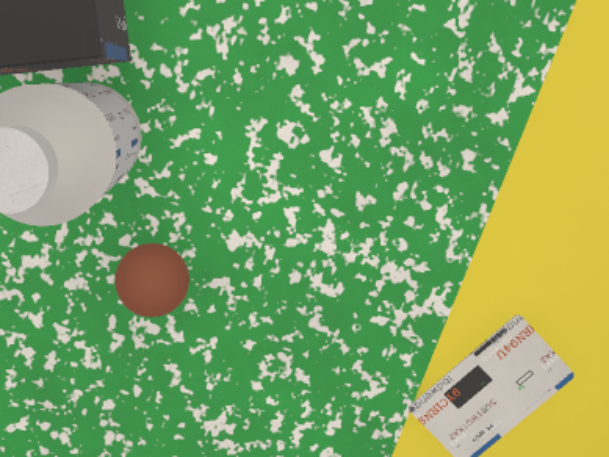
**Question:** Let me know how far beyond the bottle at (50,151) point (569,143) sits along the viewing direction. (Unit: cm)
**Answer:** 15.7cm

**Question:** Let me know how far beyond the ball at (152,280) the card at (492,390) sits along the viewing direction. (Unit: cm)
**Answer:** 7.6cm

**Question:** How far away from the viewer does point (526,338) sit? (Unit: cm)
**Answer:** 41.0cm

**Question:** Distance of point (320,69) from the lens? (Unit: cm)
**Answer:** 36.3cm

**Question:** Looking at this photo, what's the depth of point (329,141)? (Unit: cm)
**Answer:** 37.3cm

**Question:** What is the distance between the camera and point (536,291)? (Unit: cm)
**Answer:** 40.6cm

